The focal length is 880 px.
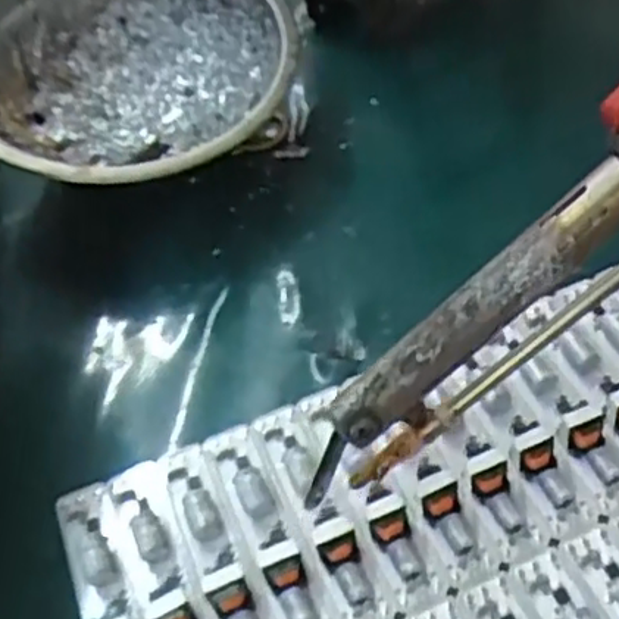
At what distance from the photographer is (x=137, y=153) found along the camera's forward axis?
34.6 cm

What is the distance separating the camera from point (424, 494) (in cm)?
23.1

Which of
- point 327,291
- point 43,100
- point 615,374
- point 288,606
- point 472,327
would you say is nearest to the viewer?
point 472,327

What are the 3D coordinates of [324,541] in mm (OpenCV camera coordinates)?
(4, 60, 225)

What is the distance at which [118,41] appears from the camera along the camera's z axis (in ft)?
1.273

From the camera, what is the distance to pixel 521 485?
237mm

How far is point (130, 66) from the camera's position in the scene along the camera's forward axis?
383 mm

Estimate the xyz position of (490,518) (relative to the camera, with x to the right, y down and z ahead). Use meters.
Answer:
(0.049, 0.056, 0.232)

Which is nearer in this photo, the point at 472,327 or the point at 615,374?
the point at 472,327

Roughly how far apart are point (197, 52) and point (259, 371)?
164mm

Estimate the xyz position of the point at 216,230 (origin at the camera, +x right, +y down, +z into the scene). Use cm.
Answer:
(-3.4, -2.9, 33.0)

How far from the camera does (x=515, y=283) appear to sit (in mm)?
187

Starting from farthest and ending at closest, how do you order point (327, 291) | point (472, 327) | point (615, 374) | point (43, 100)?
point (43, 100) → point (327, 291) → point (615, 374) → point (472, 327)

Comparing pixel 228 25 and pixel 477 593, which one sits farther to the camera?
pixel 228 25

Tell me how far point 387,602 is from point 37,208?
0.215m

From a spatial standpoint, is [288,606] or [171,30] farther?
[171,30]

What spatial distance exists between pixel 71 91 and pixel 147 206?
0.249 ft

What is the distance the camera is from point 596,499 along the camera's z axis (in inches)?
9.11

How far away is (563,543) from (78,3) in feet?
0.981

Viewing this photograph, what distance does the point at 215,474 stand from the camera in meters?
0.257

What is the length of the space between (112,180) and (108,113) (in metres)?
0.064

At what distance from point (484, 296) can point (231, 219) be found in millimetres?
164

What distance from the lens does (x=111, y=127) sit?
35.7 cm
